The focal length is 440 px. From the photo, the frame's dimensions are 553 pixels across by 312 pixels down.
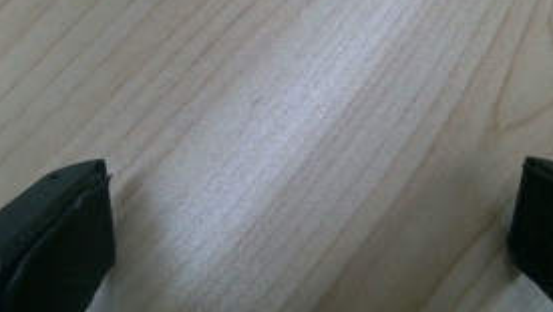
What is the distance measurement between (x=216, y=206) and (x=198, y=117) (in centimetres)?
2.3

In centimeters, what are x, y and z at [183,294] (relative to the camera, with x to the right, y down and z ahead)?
(-2.1, 3.1, 9.8)

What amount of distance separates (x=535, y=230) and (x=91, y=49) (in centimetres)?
11.0

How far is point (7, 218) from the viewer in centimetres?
6.4

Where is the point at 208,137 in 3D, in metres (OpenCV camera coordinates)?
(-0.017, -0.004, 0.107)

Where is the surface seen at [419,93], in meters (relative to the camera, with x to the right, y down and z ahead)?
(0.035, -0.015, 0.108)

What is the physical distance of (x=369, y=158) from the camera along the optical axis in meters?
0.105

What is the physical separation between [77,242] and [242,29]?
0.067 meters

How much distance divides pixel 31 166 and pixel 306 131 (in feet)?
0.225

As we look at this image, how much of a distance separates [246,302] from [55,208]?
0.156 feet

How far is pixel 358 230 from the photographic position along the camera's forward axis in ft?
0.332

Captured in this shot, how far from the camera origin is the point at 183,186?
0.342 feet

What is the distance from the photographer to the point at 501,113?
10.7 cm

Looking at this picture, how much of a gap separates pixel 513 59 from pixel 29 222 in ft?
0.367

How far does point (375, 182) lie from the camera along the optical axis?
0.104 m

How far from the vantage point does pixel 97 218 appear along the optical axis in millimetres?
80

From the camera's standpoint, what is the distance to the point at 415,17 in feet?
0.371

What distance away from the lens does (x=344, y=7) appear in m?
0.114
